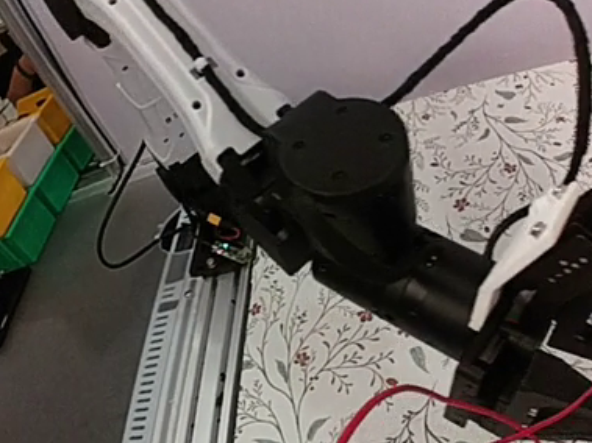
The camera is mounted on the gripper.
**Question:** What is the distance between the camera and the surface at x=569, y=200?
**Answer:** 7.3 inches

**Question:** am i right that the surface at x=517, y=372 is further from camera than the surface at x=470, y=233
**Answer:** no

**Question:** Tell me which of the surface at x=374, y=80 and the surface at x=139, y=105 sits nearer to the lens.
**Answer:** the surface at x=139, y=105

